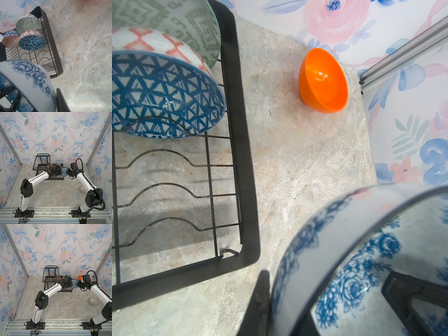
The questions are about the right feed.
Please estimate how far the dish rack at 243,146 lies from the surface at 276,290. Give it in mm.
176 millimetres

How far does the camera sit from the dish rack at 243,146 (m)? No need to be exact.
0.23 metres

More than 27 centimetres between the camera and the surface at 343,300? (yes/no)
No

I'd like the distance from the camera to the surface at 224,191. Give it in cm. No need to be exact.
26 centimetres

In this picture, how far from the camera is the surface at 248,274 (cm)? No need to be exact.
26 centimetres

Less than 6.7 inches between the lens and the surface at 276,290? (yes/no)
Yes

